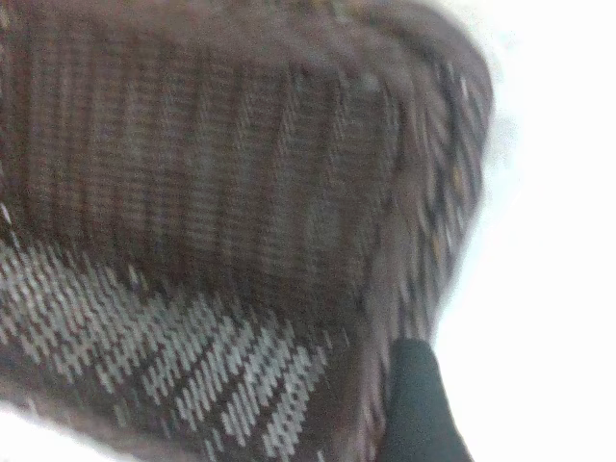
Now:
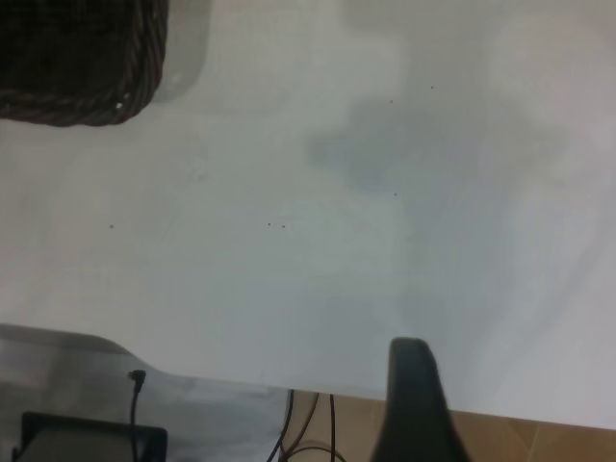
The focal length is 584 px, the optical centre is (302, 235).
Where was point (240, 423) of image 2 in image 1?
out of view
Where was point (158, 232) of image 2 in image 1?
out of view
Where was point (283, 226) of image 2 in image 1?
out of view
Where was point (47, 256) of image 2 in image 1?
out of view
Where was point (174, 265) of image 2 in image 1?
out of view
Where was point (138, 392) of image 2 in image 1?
out of view
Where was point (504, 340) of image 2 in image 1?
out of view
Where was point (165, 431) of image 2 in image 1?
out of view
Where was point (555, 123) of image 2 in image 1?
out of view
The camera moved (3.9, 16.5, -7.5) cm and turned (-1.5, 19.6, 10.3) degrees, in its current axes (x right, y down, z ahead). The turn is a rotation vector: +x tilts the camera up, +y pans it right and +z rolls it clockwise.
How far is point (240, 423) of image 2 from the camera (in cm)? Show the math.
Match in image 1: out of view, so can't triangulate
Depth by eye ≈ 82.3 cm
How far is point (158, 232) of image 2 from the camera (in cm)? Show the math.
Match in image 1: out of view, so can't triangulate
Depth by eye ≈ 40.3 cm
